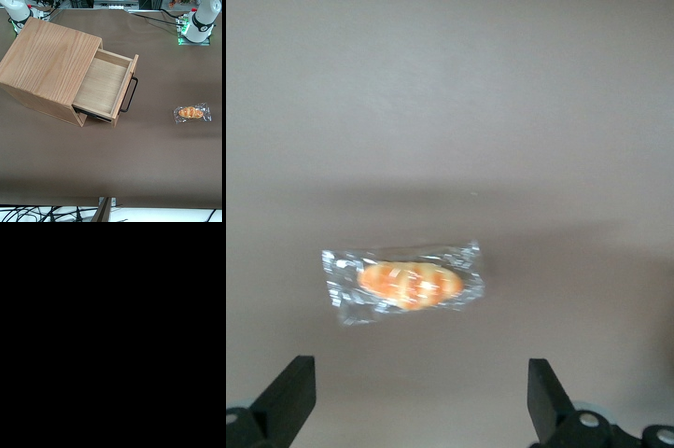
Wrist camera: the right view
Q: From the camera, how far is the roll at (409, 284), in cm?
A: 45.8
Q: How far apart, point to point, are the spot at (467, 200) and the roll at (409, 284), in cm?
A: 13.3
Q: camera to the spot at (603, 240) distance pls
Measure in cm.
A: 51.0
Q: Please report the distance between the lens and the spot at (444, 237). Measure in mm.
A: 487
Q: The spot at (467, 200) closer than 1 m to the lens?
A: Yes
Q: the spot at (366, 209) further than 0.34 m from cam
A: Yes
